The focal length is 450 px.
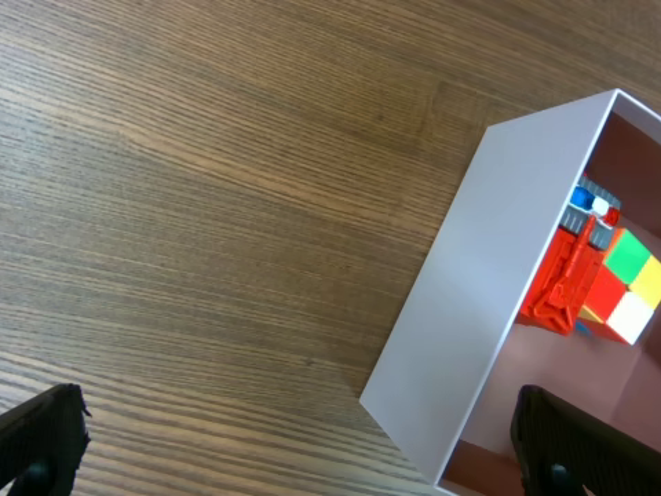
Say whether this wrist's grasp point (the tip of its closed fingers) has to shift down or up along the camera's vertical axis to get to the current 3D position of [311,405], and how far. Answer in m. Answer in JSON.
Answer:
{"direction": "down", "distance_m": 0.061}

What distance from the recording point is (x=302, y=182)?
257 millimetres

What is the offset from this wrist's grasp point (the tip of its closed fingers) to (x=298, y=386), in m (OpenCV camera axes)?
(-0.012, 0.048, 0.170)

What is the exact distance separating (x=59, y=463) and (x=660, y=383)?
36.1 centimetres

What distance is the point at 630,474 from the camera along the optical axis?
0.066 m

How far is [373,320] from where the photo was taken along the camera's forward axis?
0.904 feet

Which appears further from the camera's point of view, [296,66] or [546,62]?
[546,62]

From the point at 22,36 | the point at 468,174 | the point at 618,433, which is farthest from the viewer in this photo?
the point at 468,174

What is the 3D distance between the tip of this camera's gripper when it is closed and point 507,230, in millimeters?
162

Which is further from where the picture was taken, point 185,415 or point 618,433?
point 185,415

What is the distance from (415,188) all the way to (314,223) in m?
0.067

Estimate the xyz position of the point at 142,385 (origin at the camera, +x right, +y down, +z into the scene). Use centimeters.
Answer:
(-10.4, 7.6, 24.0)

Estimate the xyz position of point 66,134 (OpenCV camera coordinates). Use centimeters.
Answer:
(-13.6, -5.8, 22.1)

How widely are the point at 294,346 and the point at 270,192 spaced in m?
0.091

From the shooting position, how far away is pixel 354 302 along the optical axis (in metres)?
0.271

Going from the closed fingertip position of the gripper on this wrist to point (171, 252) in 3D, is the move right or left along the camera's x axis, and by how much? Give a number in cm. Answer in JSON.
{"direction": "left", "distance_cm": 8.0}

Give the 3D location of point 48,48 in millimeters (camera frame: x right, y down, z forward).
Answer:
(-143, -101, 216)

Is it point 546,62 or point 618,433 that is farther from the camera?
point 546,62

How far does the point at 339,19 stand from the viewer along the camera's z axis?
256 millimetres

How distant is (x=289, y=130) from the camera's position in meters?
0.253

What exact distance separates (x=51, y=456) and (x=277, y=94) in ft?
0.697

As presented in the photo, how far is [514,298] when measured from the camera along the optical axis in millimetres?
196

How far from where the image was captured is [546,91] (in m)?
0.298

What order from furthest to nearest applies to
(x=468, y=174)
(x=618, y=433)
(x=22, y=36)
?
(x=468, y=174) > (x=22, y=36) > (x=618, y=433)

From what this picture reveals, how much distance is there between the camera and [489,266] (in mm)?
221

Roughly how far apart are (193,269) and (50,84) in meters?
0.119

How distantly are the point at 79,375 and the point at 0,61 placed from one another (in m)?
0.165
